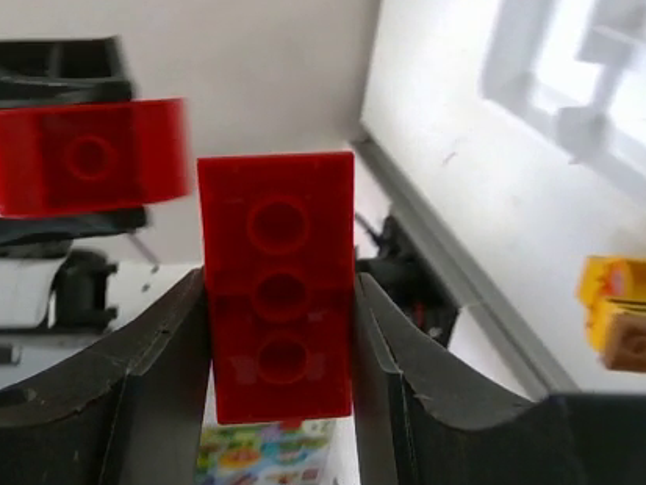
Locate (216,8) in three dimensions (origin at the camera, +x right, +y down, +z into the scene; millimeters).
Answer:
(-138, -303, 773)

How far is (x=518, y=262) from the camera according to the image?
0.537m

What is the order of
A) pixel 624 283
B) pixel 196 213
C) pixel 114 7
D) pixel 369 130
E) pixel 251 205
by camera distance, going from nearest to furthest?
pixel 251 205, pixel 624 283, pixel 114 7, pixel 369 130, pixel 196 213

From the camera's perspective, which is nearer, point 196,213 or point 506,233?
point 506,233

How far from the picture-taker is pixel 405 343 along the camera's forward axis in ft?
0.322

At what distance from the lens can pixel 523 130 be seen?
0.524m

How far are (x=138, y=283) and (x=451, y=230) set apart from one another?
0.325 m

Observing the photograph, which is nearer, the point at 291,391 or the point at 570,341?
the point at 291,391

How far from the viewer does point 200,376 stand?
12.4 centimetres

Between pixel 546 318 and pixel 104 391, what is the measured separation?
47.7cm

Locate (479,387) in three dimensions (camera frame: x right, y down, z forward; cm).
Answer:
(2.0, 1.8, 8.0)

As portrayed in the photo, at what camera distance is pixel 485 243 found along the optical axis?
587 millimetres

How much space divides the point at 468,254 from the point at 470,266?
1.3cm

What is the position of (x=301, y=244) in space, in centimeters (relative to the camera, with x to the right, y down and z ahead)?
(-0.5, 0.0, 12.8)

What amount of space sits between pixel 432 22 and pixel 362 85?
0.225 m

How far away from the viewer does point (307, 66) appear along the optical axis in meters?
0.848

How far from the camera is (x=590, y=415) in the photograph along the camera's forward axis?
34 millimetres

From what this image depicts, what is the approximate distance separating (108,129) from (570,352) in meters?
0.409

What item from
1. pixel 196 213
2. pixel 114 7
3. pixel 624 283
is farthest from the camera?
pixel 196 213

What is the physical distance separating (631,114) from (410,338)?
368mm

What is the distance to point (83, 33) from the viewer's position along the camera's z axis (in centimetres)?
75.0

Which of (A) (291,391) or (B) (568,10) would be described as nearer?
(A) (291,391)

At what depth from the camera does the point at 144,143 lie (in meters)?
0.180
